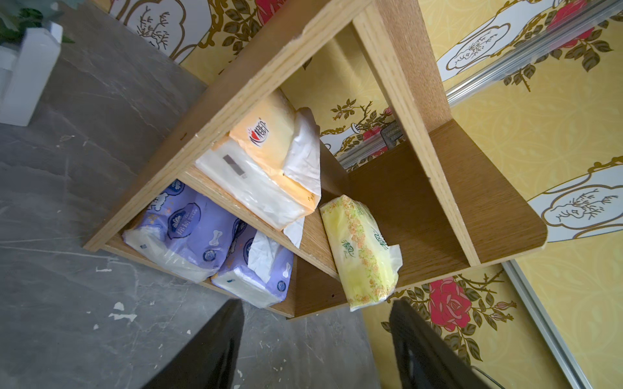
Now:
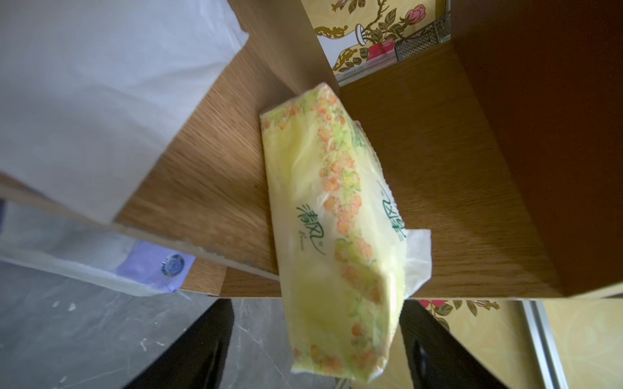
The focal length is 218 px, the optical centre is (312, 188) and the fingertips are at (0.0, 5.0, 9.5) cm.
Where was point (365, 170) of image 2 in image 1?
[364, 223]
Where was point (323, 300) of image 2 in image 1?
[357, 274]
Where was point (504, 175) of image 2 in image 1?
[440, 214]
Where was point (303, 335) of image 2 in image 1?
[351, 292]
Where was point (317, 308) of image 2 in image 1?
[355, 278]
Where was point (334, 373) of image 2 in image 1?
[366, 302]
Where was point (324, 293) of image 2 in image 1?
[357, 271]
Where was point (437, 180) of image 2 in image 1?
[409, 221]
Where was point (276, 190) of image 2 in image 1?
[331, 236]
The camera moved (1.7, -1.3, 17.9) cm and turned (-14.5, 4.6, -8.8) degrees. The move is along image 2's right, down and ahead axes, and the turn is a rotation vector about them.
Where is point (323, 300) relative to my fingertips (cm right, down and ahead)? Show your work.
Same point in image 1: (357, 274)
Lens distortion: small
With the camera's turn undone = (357, 274) rotated by (14.5, -4.6, 8.8) degrees = (328, 218)
Disparity in y = 218 - 300 = -82 px
Pixels from centre = 218 - 188 = 30 px
Depth = (focal length * move down - pixels from centre * move ahead) / disparity = (218 * (-1.3) - 30 * 17.9) / (-82) = (-283.4 - 537) / (-82) = -820.4 / (-82) = 10.0 cm
Right of the camera ~ 0.5 cm
Down from the camera ~ 4.8 cm
From the fingertips = (right, down, depth) - fingertips = (0.5, 4.8, 10.0) - (0.0, 5.0, 9.5) = (0.5, -0.2, 0.5) cm
Between the fingers? maybe
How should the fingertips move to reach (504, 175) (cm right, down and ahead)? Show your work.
Same point in image 1: (440, 214)
Lens distortion: small
With the camera's turn undone = (440, 214) rotated by (14.5, -4.6, 8.8) degrees = (416, 176)
Disparity in x = 416 - 504 = -88 px
Pixels from centre = 416 - 312 = 104 px
Depth = (focal length * move right - pixels from centre * move ahead) / disparity = (218 * 1.7 - 104 * 17.9) / (-88) = (370.6 - 1861.6) / (-88) = -1491 / (-88) = 16.9 cm
Right of the camera = (x - centre x) * depth / focal length = (504 - 312) * 16.9 / 218 = 14.9 cm
Down from the camera = (y - centre y) * depth / focal length = (175 - 188) * 16.9 / 218 = -1.0 cm
From the fingertips = (right, down, depth) - fingertips = (14.9, -1.0, 16.9) - (0.0, 5.0, 9.5) = (14.9, -6.0, 7.4) cm
Between the fingers? no
